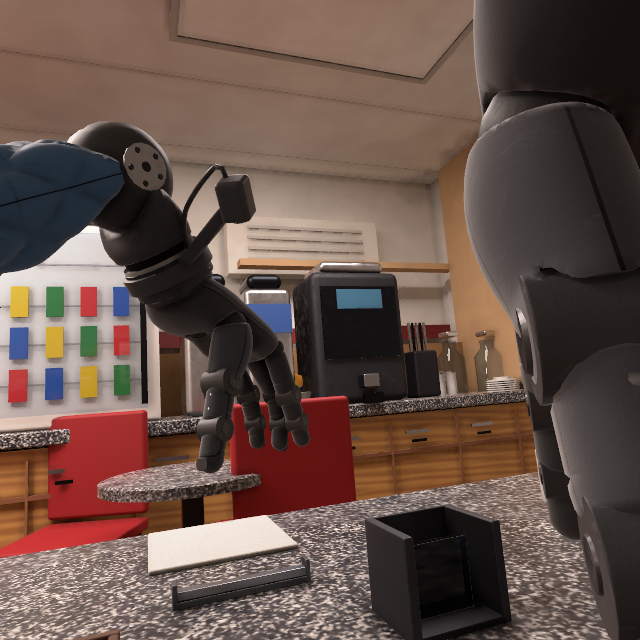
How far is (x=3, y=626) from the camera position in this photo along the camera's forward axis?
54.7cm

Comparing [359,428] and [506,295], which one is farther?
[359,428]

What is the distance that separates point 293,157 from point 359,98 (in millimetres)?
874

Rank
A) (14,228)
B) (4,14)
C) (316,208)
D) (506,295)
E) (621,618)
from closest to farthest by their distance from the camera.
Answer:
1. (621,618)
2. (506,295)
3. (14,228)
4. (4,14)
5. (316,208)

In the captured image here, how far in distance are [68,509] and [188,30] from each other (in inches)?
94.58

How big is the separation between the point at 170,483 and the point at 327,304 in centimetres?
151.6

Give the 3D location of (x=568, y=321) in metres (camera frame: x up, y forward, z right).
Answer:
(0.000, 0.071, 0.037)

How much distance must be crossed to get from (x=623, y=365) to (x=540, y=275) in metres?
0.019

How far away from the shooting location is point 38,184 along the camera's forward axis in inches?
10.14

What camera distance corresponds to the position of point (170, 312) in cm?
35.2

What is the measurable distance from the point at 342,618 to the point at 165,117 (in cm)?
339.2

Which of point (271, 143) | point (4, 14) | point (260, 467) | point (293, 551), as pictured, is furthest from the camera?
point (271, 143)

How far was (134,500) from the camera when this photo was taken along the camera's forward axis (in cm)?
154.3

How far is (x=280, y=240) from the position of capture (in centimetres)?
387.0

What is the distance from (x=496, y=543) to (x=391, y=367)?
2.496m

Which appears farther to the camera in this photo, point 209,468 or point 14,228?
point 209,468

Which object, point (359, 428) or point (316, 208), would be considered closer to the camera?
point (359, 428)

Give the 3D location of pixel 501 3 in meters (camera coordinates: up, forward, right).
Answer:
(0.054, 0.082, 0.031)

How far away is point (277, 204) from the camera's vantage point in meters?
4.077

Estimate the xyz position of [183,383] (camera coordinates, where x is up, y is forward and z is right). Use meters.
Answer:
(-0.357, 2.709, -0.768)

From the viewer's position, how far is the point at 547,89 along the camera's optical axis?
0.288 feet

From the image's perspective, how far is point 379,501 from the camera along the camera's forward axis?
3.345 feet

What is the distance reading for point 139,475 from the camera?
1858mm
